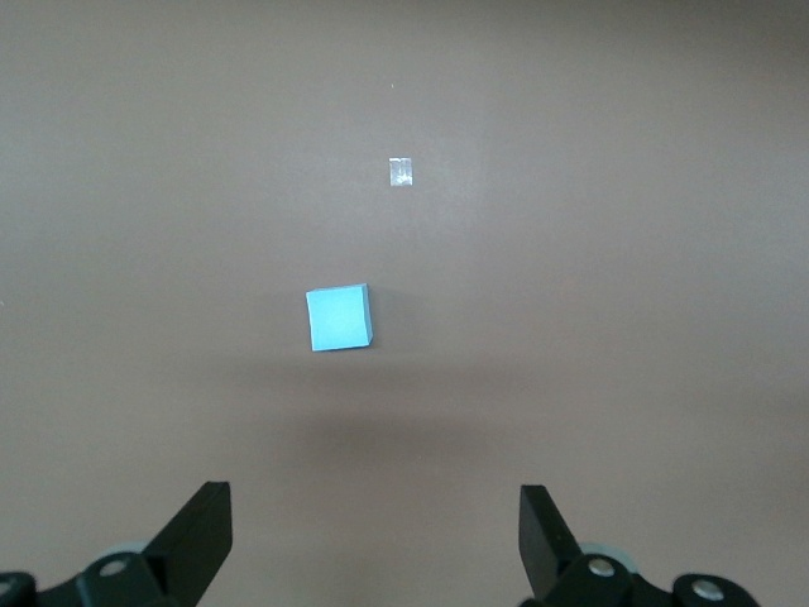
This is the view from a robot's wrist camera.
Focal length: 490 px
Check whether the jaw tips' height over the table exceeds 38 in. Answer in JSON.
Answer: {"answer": false}
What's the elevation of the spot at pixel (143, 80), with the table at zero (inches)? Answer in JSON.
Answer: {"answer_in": 0.0}
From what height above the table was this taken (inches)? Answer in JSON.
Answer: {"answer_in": 22.0}
